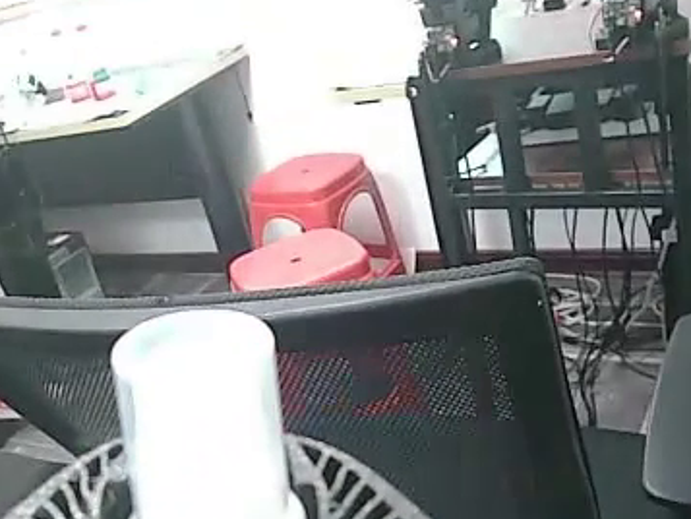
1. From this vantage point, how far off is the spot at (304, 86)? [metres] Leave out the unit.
2.28
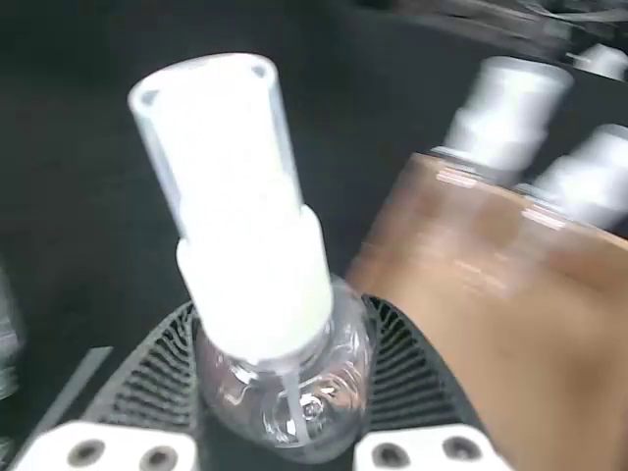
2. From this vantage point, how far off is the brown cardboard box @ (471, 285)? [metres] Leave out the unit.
0.30
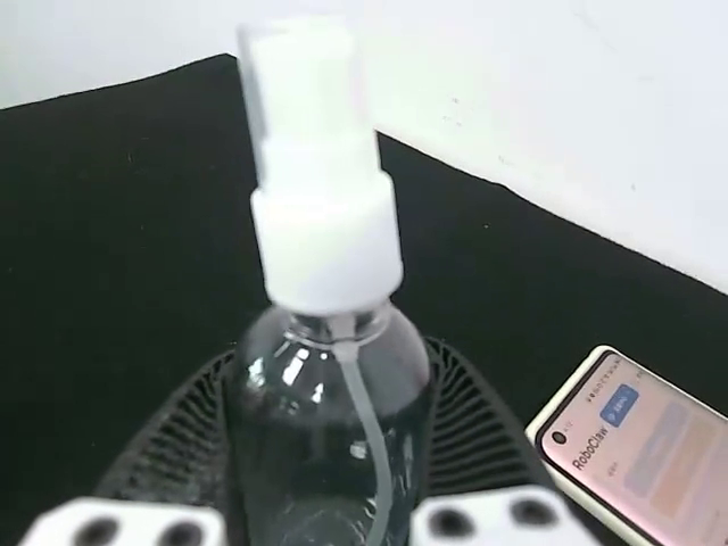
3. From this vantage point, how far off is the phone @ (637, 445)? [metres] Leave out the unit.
0.20
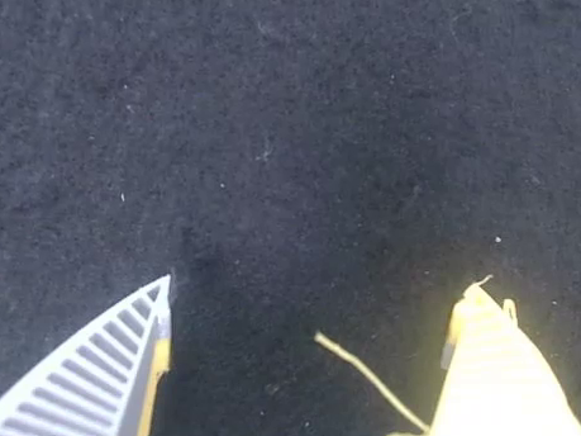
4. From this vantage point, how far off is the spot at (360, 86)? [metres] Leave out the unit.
0.18
